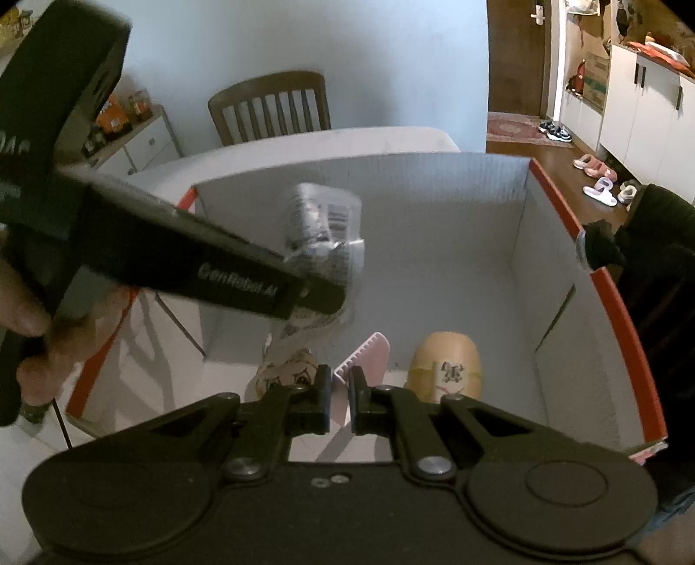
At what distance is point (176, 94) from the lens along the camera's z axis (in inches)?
39.61

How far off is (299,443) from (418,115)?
1.206 meters

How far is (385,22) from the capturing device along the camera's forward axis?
0.792 meters

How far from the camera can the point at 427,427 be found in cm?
7.2

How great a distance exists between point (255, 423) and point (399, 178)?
0.209 metres

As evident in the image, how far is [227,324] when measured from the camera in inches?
11.00

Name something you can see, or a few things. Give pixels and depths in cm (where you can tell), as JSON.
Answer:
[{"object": "wrapper", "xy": [321, 226], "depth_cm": 17.7}, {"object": "pink comb", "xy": [364, 354]}, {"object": "wooden chair", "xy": [269, 108], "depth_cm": 107.0}, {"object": "box", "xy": [565, 277], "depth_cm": 16.3}]

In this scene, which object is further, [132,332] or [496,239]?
[496,239]

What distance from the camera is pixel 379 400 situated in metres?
0.099

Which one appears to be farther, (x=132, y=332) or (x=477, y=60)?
(x=477, y=60)

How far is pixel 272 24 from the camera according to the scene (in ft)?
2.660

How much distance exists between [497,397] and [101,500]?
0.743 ft

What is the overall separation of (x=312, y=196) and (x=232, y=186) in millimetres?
106

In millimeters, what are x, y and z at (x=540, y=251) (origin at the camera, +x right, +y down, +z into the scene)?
(144, -32, 199)

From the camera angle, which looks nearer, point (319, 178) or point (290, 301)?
point (290, 301)

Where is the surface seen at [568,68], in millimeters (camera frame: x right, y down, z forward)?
(1865, -1859, 1629)

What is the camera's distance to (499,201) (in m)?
0.228

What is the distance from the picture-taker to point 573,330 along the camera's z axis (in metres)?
0.152
